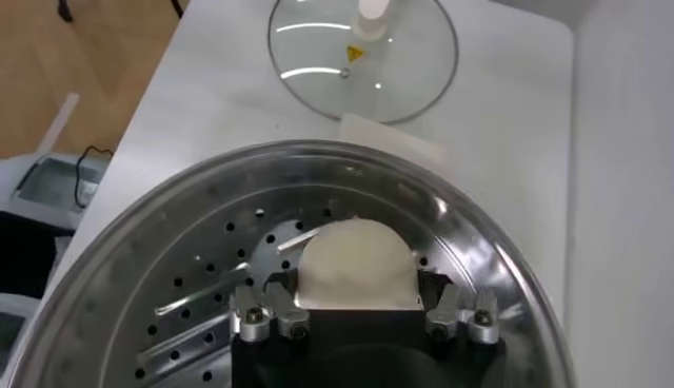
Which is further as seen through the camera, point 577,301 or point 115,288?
point 577,301

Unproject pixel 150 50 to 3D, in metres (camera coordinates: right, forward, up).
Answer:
(-0.730, 1.307, 0.555)

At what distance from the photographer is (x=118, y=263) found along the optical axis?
210 millimetres

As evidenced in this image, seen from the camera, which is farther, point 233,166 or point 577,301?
point 577,301

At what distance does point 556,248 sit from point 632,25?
1.003 ft

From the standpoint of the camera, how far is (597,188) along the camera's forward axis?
44.1 cm

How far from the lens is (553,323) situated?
0.197 meters

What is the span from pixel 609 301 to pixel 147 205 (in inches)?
18.45

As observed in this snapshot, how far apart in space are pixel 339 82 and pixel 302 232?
0.934 ft

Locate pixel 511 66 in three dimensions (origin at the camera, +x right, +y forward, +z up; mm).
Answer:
(266, 534, 200)

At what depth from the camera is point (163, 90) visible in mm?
470

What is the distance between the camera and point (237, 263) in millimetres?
265

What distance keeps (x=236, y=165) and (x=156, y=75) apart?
360 mm

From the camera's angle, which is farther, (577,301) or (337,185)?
(577,301)

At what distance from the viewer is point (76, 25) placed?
4.273 feet

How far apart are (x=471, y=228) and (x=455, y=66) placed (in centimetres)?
37.9

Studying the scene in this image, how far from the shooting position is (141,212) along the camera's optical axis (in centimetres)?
20.0

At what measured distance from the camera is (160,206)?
0.665ft

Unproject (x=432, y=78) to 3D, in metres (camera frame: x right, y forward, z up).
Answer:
(0.134, 0.503, 0.171)

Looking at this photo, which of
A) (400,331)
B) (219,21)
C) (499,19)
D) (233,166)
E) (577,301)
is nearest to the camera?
(400,331)

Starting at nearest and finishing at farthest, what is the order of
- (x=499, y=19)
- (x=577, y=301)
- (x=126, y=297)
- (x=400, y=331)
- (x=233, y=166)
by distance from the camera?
(x=400, y=331), (x=233, y=166), (x=126, y=297), (x=577, y=301), (x=499, y=19)

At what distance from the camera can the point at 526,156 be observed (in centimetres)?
49.2

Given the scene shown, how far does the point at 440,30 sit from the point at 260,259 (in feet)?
1.515
